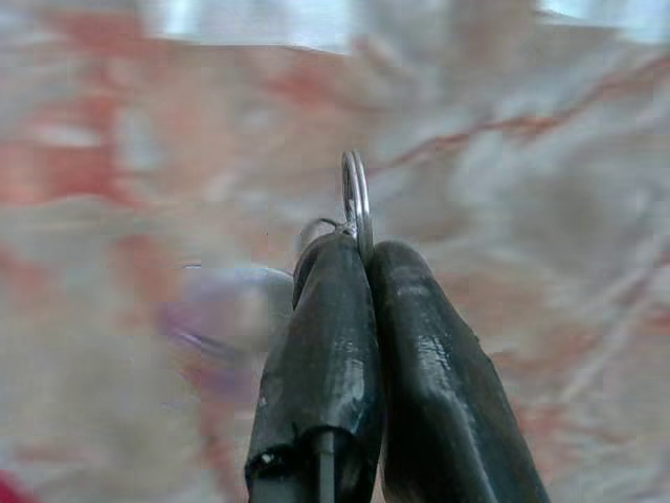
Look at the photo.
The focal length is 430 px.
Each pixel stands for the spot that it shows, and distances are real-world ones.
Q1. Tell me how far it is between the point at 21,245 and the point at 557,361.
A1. 48.6 centimetres.

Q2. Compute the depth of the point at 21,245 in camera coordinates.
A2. 26.1 centimetres.

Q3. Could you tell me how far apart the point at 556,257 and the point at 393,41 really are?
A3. 24.3 centimetres.

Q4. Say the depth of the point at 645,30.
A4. 28.7 centimetres.

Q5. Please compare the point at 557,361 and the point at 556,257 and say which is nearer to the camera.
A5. The point at 556,257.

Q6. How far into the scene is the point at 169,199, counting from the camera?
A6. 26.9 centimetres.

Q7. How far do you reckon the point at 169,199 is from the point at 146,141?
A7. 3.8 centimetres.

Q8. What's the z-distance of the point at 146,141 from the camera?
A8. 24.9 centimetres.

